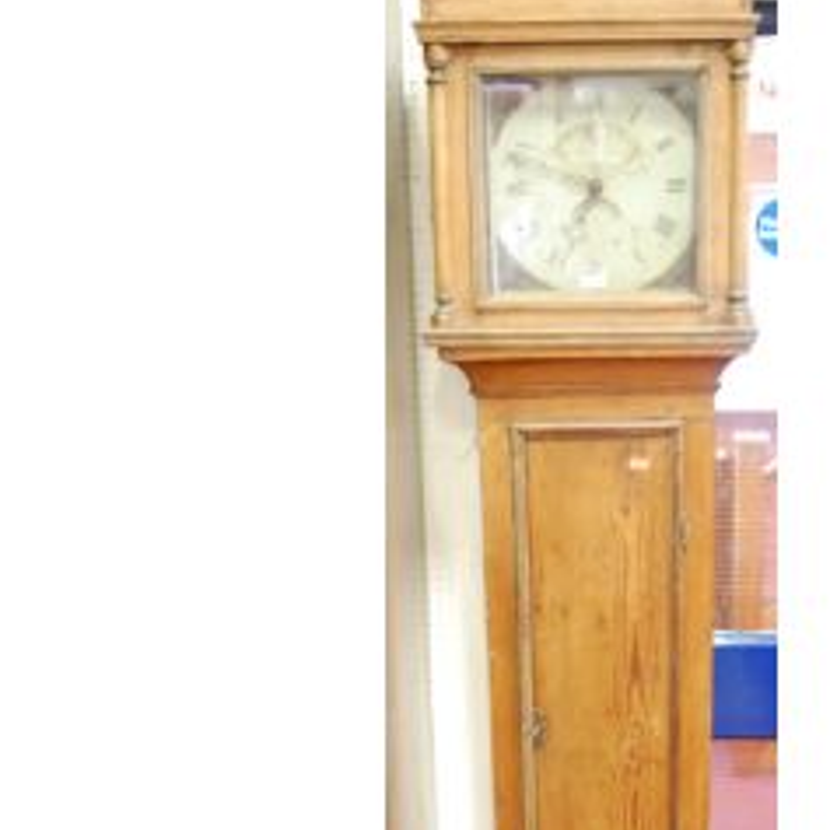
Operator: distance from camera to the painted square dial at (590, 183)? (Unit: feet)
Robot: 6.7
Operator: Please report the distance between the lens and the stained pine clock case at (593, 551). (Unit: feet)
Robot: 7.0
Operator: How far from the stained pine clock case at (593, 551) is the painted square dial at (590, 183)? (Unit: feet)
Robot: 1.7
Operator: Is it more than 4 feet from the camera to the spot at pixel (551, 127)? (Y/N)
Robot: Y
Operator: I'm checking: the spot at pixel (597, 15) further than 3 feet from the camera? (Y/N)
Robot: Y
Operator: Camera-to-spot at pixel (523, 57) range? (Unit: feet)
Robot: 6.5
